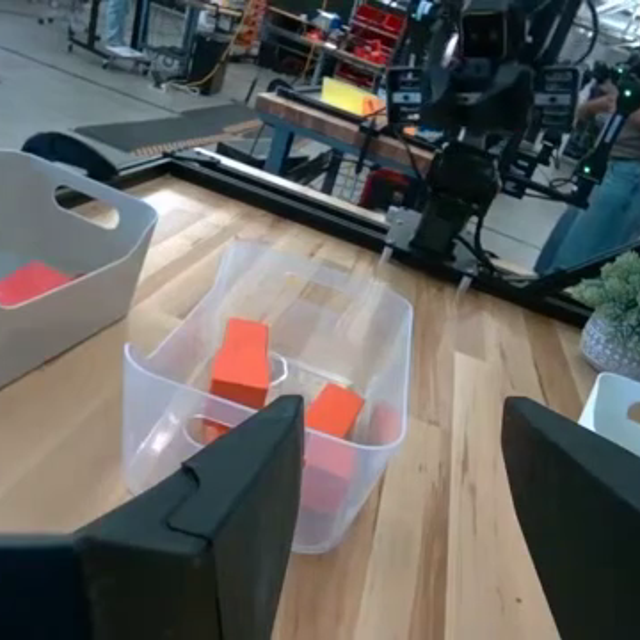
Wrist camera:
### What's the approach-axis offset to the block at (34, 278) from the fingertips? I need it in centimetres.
Approx. 26.0 cm.

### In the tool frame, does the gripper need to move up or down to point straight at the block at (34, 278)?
Down.

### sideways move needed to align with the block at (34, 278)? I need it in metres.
0.222 m to the left.

